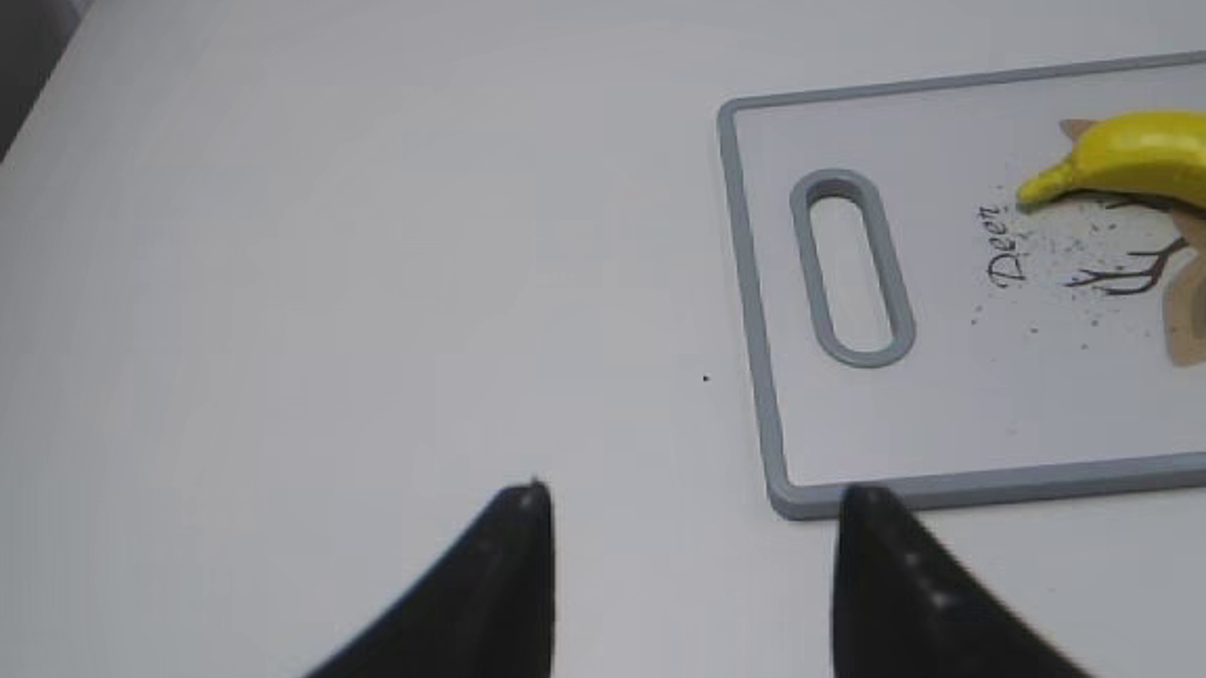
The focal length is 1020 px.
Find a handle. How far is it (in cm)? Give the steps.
Pixel: (817, 185)
Opposite edges: (804, 280), (895, 257)
Size in pixels = √((895 - 804)² + (280 - 257)²) = 94 px
True size ≈ 4.1 cm
Distance = focal length · true size / size in pixels = 1020 · 4.1 / 94 = 44.5 cm
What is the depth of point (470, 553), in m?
0.099
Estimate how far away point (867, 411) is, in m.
0.395
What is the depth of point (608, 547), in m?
0.372
